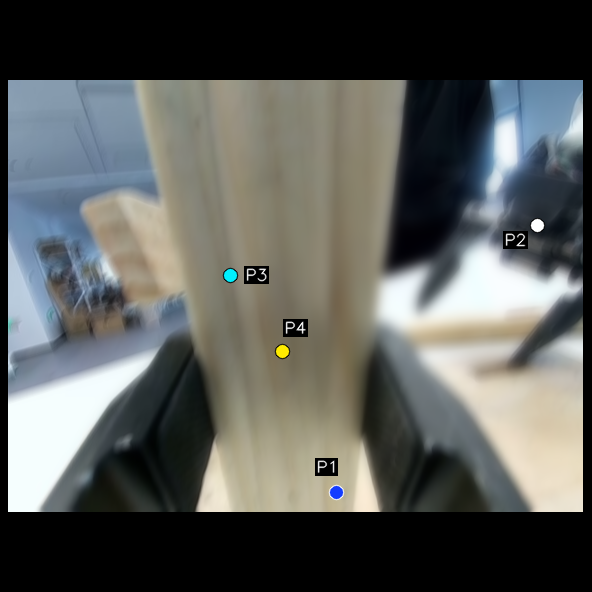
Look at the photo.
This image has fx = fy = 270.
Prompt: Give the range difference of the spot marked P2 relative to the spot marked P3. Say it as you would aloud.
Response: fourteen centimetres

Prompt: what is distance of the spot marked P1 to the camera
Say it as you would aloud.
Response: nine centimetres

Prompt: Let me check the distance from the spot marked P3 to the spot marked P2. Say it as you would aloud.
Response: twenty-four centimetres

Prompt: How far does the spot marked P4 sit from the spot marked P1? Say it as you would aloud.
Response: five centimetres

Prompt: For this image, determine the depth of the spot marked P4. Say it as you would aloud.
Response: seven centimetres

